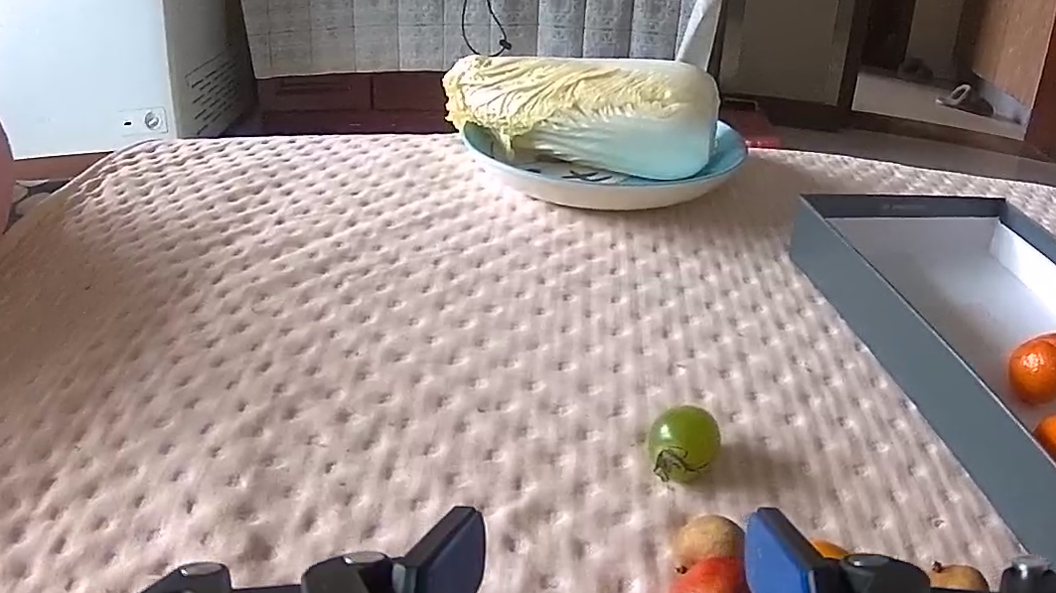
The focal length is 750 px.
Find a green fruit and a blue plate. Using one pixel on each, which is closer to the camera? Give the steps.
Green fruit: at (681, 442), depth: about 27.5 cm
Blue plate: at (632, 192), depth: about 45.5 cm
Depths: 27.5 < 45.5
Closer: green fruit
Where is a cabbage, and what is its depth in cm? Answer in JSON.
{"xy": [616, 115], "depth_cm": 47.7}
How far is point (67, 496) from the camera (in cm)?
23.7
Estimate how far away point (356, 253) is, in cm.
41.3
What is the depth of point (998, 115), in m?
2.826
